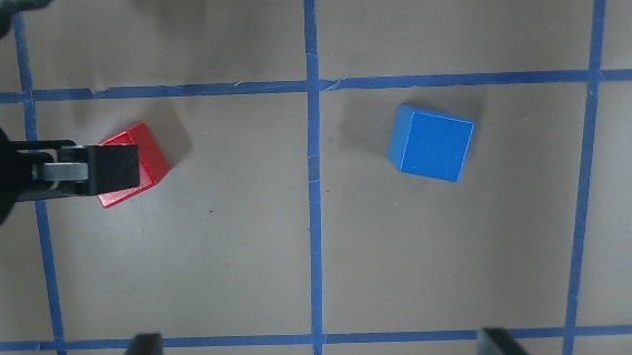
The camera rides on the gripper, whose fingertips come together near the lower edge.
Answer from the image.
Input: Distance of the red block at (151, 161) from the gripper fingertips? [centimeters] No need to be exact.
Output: about 29 cm
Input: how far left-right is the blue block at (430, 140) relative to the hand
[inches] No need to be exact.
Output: right by 4 in
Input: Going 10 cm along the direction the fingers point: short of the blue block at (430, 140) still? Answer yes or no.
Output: yes
